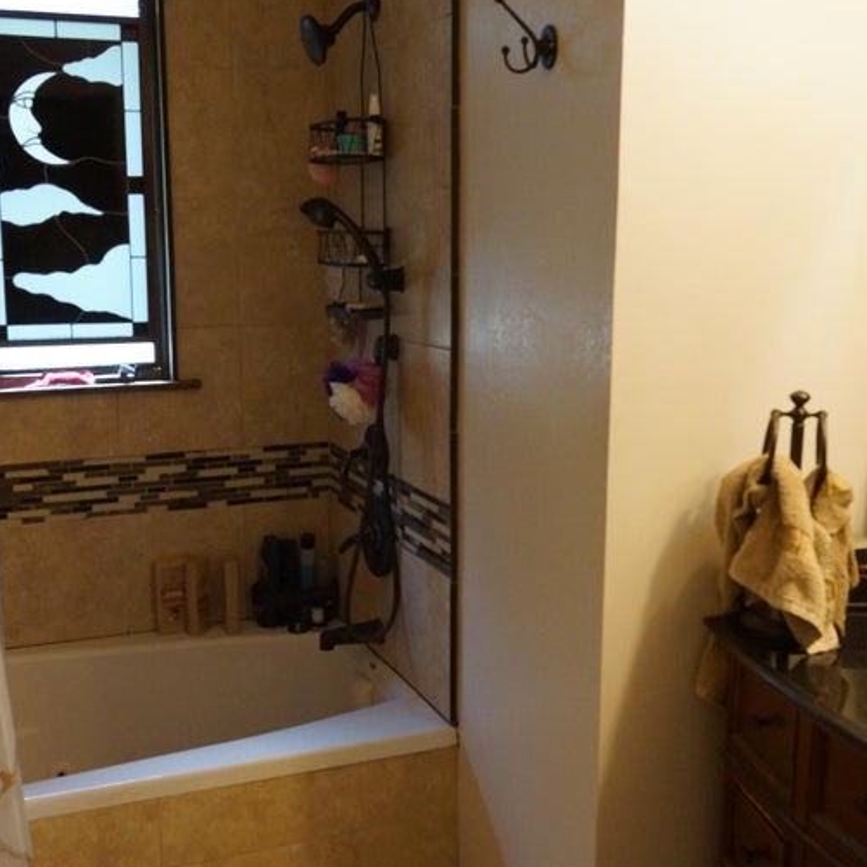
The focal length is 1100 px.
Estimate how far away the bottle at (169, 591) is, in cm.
294.3
